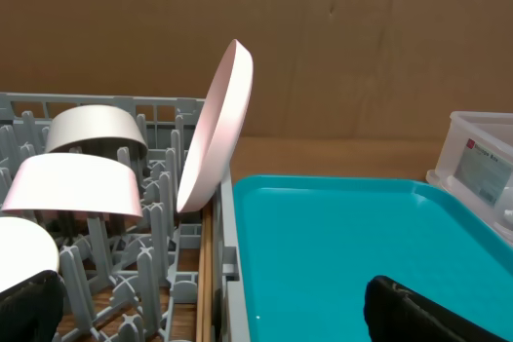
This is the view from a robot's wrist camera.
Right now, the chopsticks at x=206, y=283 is seven inches from the gripper tips.
